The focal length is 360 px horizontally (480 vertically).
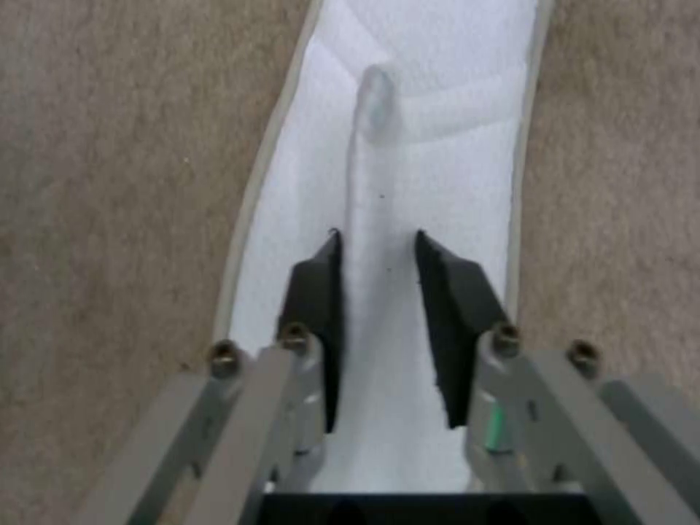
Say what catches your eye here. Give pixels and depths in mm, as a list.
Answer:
- slipper [375, 181]: 141 mm

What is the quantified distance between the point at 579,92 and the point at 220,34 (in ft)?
0.48

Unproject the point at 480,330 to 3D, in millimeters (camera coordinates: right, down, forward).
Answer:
(32, 13, 86)

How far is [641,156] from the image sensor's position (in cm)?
13.2

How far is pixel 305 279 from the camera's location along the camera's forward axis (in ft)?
0.34

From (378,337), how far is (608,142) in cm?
10.7

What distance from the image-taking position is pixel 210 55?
145 mm

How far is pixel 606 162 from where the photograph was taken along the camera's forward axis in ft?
0.45

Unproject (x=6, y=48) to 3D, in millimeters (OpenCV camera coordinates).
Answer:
(-142, -66, 144)

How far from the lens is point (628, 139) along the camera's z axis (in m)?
0.13

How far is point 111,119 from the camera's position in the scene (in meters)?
0.14

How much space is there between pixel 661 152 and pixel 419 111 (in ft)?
0.30

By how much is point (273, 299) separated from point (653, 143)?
0.501 feet

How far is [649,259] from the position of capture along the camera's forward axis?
134 mm

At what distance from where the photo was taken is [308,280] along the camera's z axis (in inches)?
4.08
